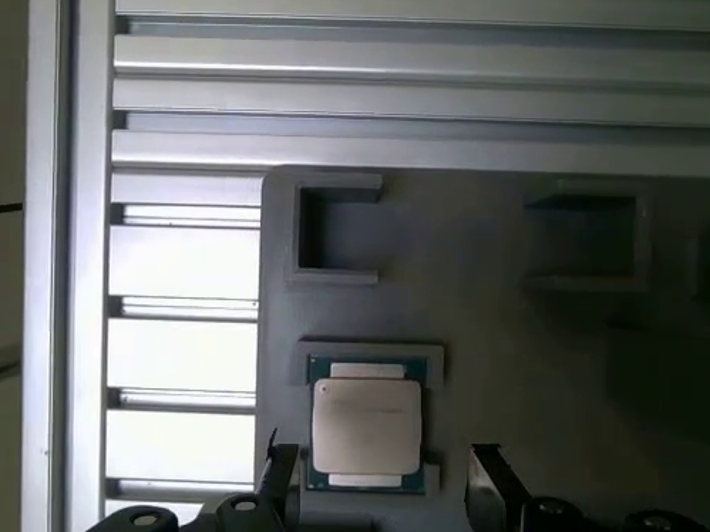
(1) Camera-to-chip @ <367, 427> range, in m?
Solution: 0.216 meters
(2) Is point <175, 212> more than 0.3 meters from where the picture was taken?
Solution: No
(3) distance the chip @ <367, 427> and point <579, 50>
(Unit: m)
Solution: 0.178 meters
(4) Report the point-to-point distance between point <71, 499> and point <309, 44>. (Unit: m)
Solution: 0.221 meters
(5) For this image, determine the depth of point <71, 499>. (Unit: m)
Solution: 0.236 meters
